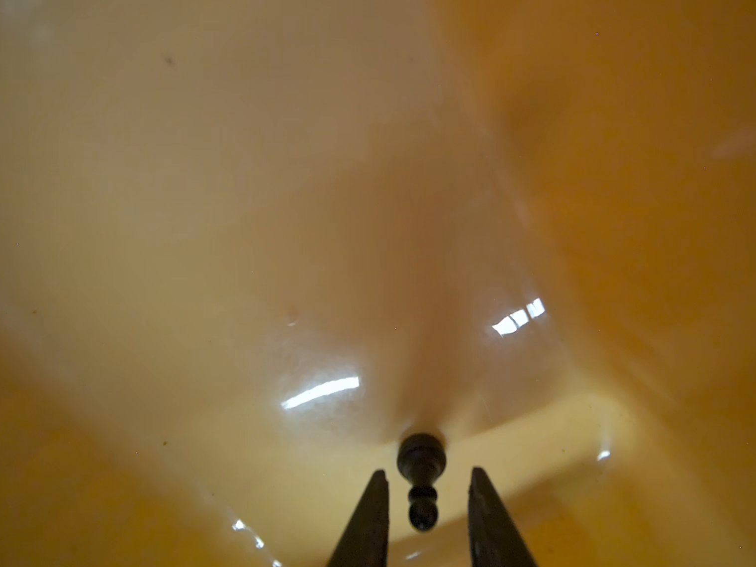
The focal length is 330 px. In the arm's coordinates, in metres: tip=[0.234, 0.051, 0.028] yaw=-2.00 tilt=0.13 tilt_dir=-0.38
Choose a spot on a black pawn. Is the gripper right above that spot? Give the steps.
Black pawn: at (420, 461)
Where the gripper would land: (420, 487)
Gap right in the image ≈ 0.000 m
Gap up in the image ≈ 0.000 m
Image right, in the arm's axes = (cos(yaw), sin(yaw)) = (cos(-2.00), sin(-2.00)) = (-0.416, -0.909)
Image up, in the arm's axes = (-sin(yaw), cos(yaw)) = (0.909, -0.416)
Move = gap right * image right + gap up * image up = 0.000 * (-0.416, -0.909) + 0.000 * (0.909, -0.416) = (0.000, 0.000) m
New position = tip + move = (0.234, 0.051) + (0.000, 0.000) = (0.234, 0.051) m
Length of the move = sqrt(0.000^2 + 0.000^2) = 0.000 m
Lined up (within 0.02 m)? 0.000 < 0.02, so yes
